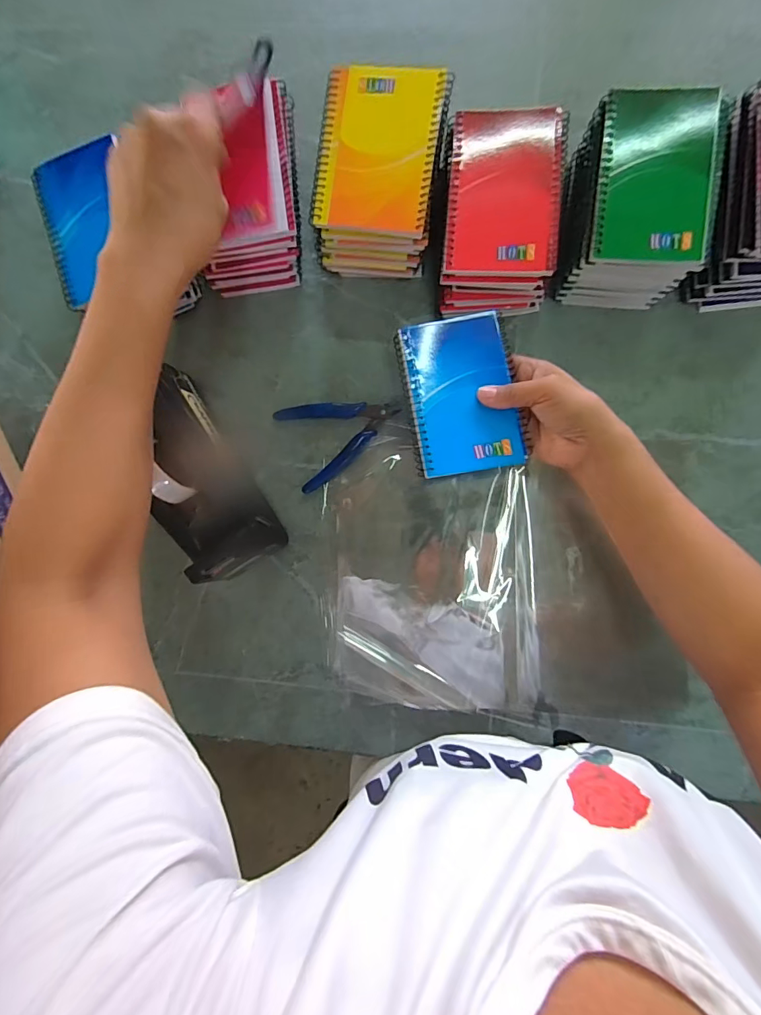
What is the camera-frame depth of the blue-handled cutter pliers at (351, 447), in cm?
43.5
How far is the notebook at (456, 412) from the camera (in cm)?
36.1
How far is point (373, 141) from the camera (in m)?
0.357
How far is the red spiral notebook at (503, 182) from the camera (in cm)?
35.9
